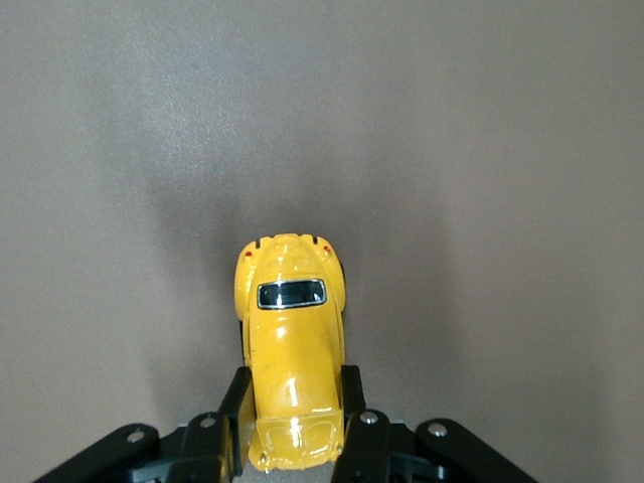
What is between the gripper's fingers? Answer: A yellow toy car
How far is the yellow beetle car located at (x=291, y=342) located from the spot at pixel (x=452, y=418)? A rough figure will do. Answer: The distance is about 115 millimeters.
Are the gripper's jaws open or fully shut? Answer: The jaws are parted, with one on either side of an object.
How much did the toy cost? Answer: The photo doesn't show its price, so I can't tell.
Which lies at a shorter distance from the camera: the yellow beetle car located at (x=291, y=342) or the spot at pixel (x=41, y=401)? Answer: The yellow beetle car located at (x=291, y=342) is closest.
